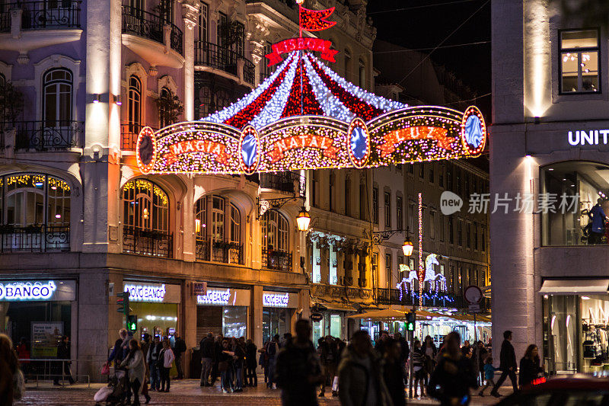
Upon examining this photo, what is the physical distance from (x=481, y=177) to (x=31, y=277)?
4984 cm

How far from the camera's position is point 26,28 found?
115 feet

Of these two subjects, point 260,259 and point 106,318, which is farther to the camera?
point 260,259

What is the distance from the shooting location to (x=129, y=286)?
35312 mm

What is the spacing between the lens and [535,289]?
27.3 m

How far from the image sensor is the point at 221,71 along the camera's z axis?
1587 inches

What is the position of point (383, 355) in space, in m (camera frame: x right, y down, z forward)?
(1.21, 2.35, 16.03)

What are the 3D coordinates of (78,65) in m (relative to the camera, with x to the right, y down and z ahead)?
(-7.61, -4.64, 35.06)

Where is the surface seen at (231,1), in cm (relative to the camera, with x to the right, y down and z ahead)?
(-302, -826, 4275)

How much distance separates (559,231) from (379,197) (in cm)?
3237

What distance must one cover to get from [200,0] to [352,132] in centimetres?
1551

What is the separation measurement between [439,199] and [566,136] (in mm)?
42238

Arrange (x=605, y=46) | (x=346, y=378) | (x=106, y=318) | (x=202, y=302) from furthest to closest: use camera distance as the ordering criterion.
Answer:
(x=202, y=302), (x=106, y=318), (x=605, y=46), (x=346, y=378)

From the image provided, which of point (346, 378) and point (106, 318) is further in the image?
point (106, 318)

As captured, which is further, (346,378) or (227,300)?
(227,300)

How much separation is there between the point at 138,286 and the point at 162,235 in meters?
2.36

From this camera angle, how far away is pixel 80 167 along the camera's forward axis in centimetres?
3472

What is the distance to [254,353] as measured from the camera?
3434 centimetres

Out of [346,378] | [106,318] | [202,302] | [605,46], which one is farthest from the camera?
[202,302]

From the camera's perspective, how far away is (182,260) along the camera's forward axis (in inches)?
1510

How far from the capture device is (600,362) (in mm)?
27359

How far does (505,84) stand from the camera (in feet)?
90.3

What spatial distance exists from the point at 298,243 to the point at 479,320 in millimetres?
9714
